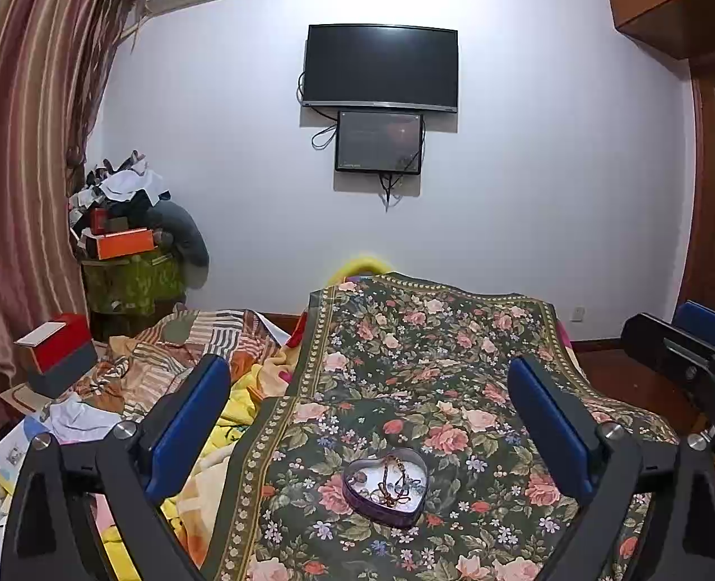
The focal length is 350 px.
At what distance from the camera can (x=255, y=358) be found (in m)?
1.04

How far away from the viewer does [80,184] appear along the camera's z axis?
1.46 metres

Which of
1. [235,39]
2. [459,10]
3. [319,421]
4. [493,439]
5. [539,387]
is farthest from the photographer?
[235,39]

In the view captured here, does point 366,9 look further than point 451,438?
Yes

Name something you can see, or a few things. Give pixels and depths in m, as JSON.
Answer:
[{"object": "television", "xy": [380, 68], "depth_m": 1.349}]

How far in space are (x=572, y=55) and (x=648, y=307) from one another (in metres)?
1.67

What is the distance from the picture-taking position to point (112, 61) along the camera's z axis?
54.07 inches

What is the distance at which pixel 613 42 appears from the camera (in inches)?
47.15

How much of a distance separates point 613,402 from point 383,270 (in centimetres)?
126.4

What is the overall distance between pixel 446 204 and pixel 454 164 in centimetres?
20.1

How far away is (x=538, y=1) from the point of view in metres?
1.19

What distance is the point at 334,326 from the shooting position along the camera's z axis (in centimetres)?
82.6

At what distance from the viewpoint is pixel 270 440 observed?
1.460 feet

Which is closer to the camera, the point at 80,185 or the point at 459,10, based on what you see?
the point at 459,10

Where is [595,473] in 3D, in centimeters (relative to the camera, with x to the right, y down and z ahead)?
(6.0, 4.9, 6.3)

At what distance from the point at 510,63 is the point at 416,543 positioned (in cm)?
189.5

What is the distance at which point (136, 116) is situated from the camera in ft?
4.97

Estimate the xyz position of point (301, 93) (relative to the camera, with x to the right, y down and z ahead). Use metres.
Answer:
(-0.282, -0.946, 1.462)
